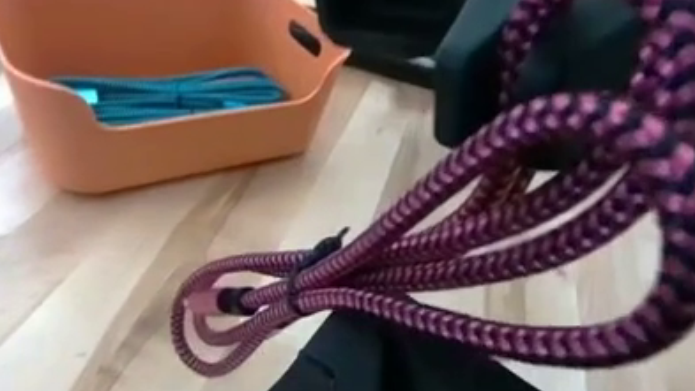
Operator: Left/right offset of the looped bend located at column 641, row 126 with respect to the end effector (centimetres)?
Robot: 2.0 centimetres right
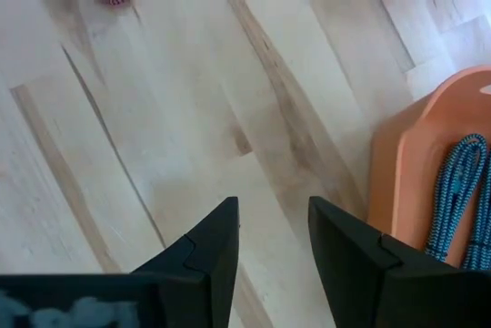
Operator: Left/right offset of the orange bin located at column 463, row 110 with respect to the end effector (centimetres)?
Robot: 14.1 centimetres right
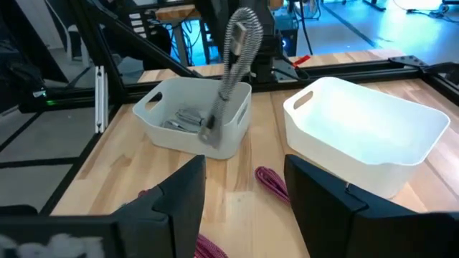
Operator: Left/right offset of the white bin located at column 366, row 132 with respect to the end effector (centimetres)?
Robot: 23.2 centimetres right
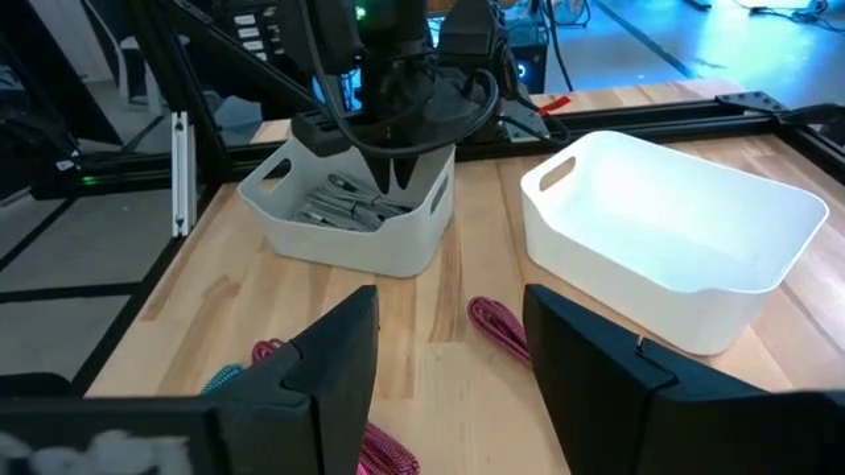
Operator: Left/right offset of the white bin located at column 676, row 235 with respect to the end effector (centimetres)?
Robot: 23.3 centimetres right
